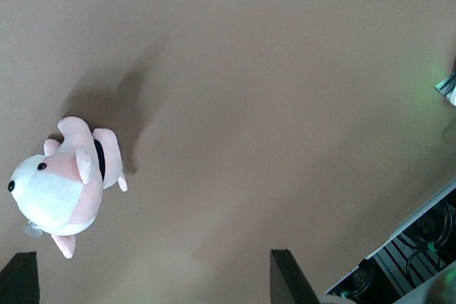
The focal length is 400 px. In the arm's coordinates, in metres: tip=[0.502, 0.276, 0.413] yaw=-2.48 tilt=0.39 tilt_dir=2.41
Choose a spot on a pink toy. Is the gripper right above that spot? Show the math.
Pink toy: pixel (56, 187)
Spot straight below the gripper: (144, 10)
Error right in the picture: about -0.113 m
Error up in the picture: about -0.166 m
Picture right, in the arm's axes = (cos(yaw), sin(yaw)) = (cos(-2.48), sin(-2.48)) = (-0.789, -0.614)
Picture up, in the arm's axes = (-sin(yaw), cos(yaw)) = (0.614, -0.789)
Move = error right * picture right + error up * picture up = -0.113 * (-0.789, -0.614) + (-0.166) * (0.614, -0.789) = (-0.013, 0.200) m
Goal = tip + move = (0.502, 0.276) + (-0.013, 0.200) = (0.489, 0.476) m
Distance to move = sqrt((-0.013)^2 + 0.200^2) = 0.200 m
Lined up (within 0.02 m)? 0.200 >= 0.02, so no
